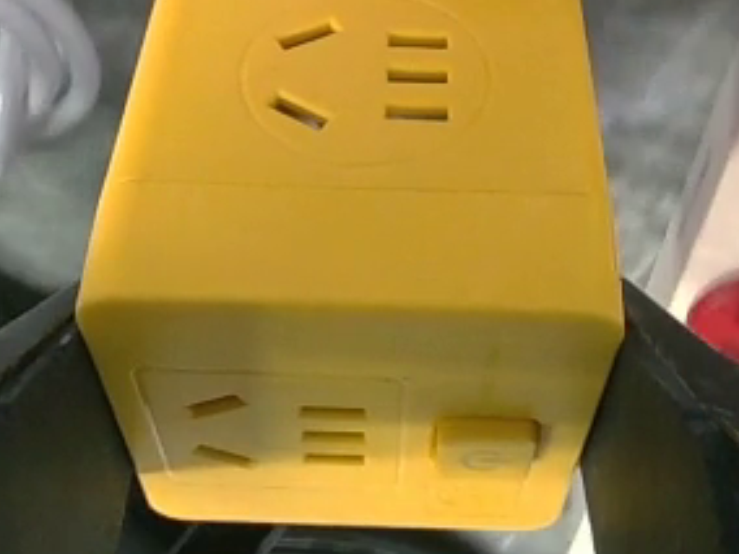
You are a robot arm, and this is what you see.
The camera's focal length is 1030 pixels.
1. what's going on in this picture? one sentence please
a yellow block-shaped power outlet with socket slots and a button sits between dark gripper fingers, with a pale coiled cable at the upper left and something red at the right edge.
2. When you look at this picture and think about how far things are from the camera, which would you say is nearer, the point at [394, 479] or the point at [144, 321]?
point at [144, 321]
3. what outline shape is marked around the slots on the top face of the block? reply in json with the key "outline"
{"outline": "circle"}
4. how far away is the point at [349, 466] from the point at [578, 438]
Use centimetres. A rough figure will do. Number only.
3
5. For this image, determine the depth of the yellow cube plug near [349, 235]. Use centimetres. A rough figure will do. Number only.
11
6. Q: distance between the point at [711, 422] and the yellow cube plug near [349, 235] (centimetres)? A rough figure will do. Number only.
4
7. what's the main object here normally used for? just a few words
plugging in electrical devices
